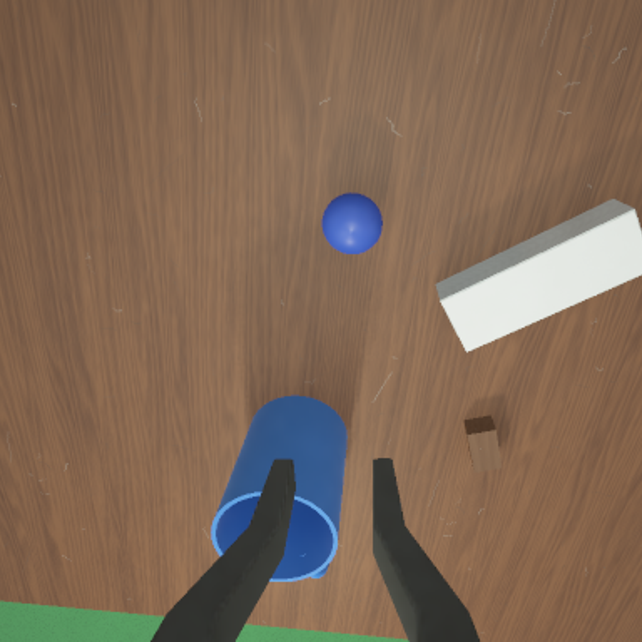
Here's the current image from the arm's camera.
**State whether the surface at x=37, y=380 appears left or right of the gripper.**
Left.

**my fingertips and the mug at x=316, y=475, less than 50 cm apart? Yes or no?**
Yes.

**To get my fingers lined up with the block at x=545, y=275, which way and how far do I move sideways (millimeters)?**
Right by 126 mm.

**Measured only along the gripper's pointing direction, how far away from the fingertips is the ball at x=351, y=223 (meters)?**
0.198 m.

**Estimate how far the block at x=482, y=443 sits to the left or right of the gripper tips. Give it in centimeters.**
Right by 10.1 cm.

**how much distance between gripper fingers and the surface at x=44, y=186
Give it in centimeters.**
32.2 cm.

